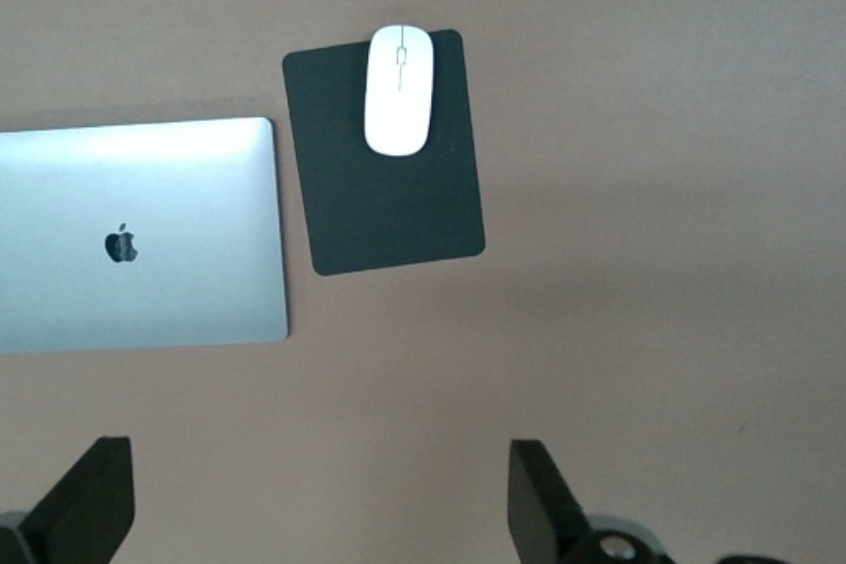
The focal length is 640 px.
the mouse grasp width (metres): 0.06
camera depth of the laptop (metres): 0.60
